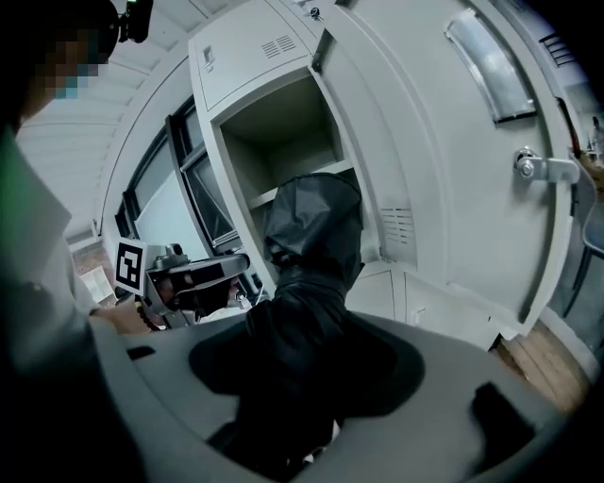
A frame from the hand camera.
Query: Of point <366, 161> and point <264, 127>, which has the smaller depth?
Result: point <366, 161>
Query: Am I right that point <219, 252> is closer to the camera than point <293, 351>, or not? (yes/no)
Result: no
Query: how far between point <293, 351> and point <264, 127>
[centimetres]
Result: 53.5
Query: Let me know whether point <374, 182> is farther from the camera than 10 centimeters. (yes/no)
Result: yes
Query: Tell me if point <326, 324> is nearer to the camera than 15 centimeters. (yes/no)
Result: yes
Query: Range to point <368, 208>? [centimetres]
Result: 24.2
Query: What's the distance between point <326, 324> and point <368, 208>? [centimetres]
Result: 22.2
